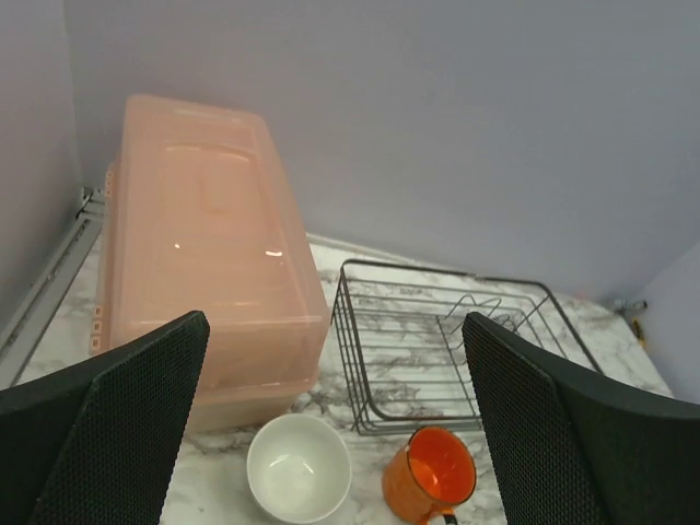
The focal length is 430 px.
> If you measured straight from the spot at x=149, y=185 to the spot at x=241, y=494 with a ruler, what would you get? Give it in cm.
roughly 35.5 cm
> What distance separates the spot at x=380, y=143 from the spot at x=354, y=154? Give it in cm.
roughly 4.6 cm
> Say the depth of the spot at x=149, y=185. Give it in cm.
roughly 46.2 cm
> Which is at less depth: the spot at x=440, y=467 or the spot at x=380, y=143?
the spot at x=440, y=467
